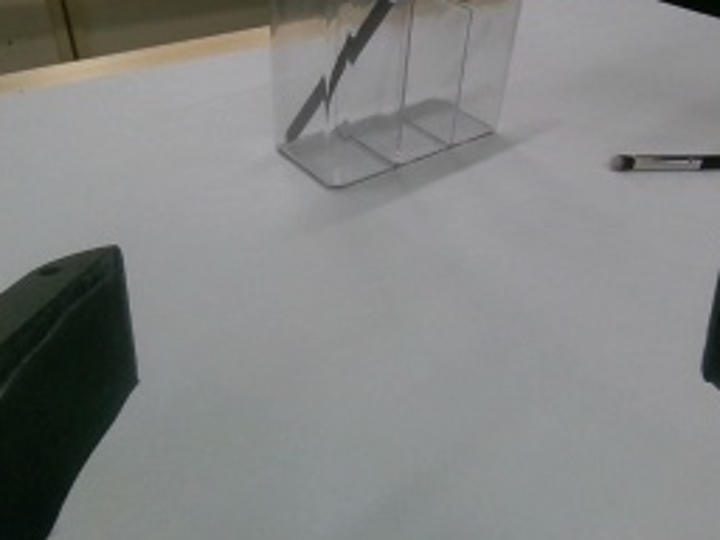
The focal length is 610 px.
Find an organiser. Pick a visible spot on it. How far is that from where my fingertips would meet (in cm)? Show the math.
Where the fingertips would meet: pixel (409, 268), depth ≈ 11.4 cm
Organiser: pixel (389, 105), depth ≈ 30.2 cm
Ahead = object depth − fingertip depth = 30.2 − 11.4 = 18.8 cm
Right of the fingertips ≈ 0.6 cm
Down from the fingertips ≈ -6.8 cm
Distance = √(ahead² + right² + down²) = √(18.8² + 0.6² + (-6.8)²) = 20.0 cm
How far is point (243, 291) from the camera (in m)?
0.248
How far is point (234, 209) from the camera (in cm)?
29.4
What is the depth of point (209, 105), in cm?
38.5
